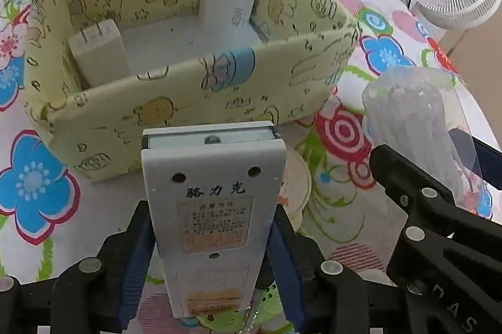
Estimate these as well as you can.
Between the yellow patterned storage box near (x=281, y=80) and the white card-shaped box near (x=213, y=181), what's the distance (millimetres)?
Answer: 99 mm
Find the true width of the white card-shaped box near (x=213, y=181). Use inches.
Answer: 1.6 in
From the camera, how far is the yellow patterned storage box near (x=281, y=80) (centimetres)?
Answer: 16.7 cm
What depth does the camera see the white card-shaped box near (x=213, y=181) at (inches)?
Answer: 3.5 in
